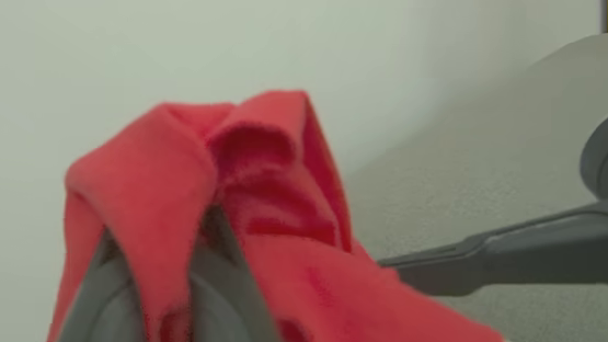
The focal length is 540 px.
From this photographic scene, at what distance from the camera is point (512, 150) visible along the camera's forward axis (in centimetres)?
74.6

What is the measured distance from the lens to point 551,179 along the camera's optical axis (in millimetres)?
666

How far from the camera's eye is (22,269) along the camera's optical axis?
72.1 centimetres

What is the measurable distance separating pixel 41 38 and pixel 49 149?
159 mm

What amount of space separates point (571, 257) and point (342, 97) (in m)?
0.966

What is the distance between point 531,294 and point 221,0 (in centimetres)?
60.9

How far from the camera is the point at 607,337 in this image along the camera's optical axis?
48.2cm

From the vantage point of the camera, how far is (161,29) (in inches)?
31.70

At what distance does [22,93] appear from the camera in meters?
0.675

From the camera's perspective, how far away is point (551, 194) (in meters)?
0.634

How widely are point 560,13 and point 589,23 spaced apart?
14.8 centimetres

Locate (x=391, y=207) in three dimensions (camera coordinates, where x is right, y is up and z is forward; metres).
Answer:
(0.099, -0.041, 0.682)

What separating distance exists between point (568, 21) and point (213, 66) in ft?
4.241

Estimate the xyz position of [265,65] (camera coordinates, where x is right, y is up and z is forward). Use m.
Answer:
(-0.065, 0.188, 0.967)

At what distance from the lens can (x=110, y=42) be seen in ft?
2.459

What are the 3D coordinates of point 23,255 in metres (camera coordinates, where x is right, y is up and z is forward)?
(-0.392, -0.126, 0.720)

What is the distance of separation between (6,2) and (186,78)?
309 millimetres

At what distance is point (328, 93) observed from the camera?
1.080m
